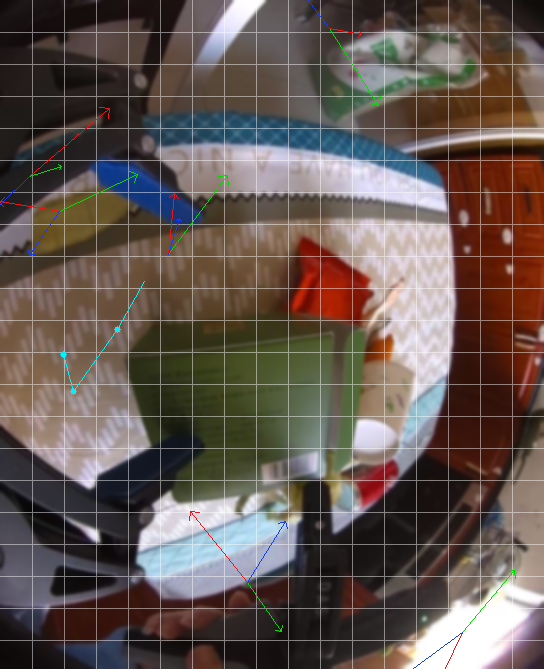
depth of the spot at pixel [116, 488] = 57 mm
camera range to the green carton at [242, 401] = 115 mm
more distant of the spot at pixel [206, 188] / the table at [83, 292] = the spot at pixel [206, 188]
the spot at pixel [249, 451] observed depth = 123 mm
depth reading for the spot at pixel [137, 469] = 71 mm
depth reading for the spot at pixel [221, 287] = 171 mm
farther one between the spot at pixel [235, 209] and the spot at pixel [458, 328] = the spot at pixel [458, 328]
